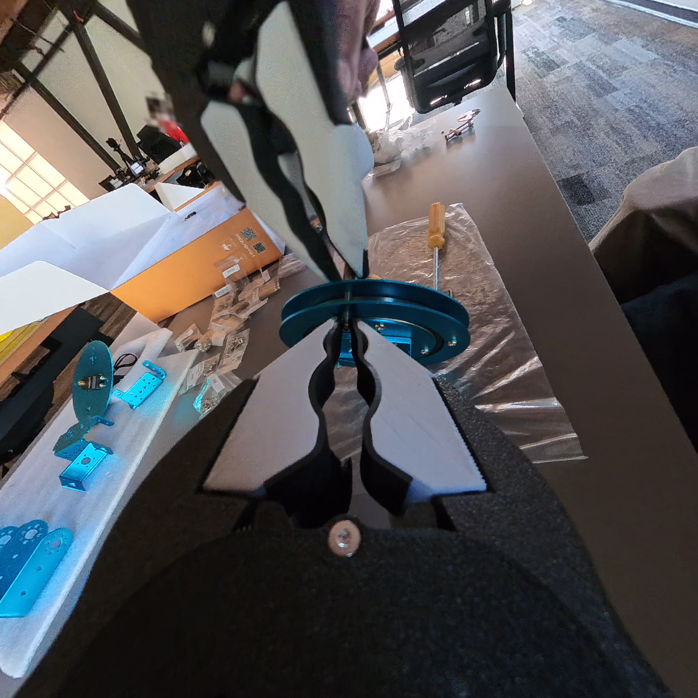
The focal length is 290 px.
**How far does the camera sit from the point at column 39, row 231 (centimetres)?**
It's roughly 69 centimetres from the lens.

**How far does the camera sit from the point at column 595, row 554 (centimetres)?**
It's roughly 13 centimetres from the lens.

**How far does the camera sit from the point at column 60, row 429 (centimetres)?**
It's roughly 44 centimetres from the lens.

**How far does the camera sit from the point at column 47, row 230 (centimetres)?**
It's roughly 70 centimetres from the lens.

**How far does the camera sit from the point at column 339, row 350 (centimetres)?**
It's roughly 12 centimetres from the lens.

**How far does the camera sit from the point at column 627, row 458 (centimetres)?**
It's roughly 15 centimetres from the lens.

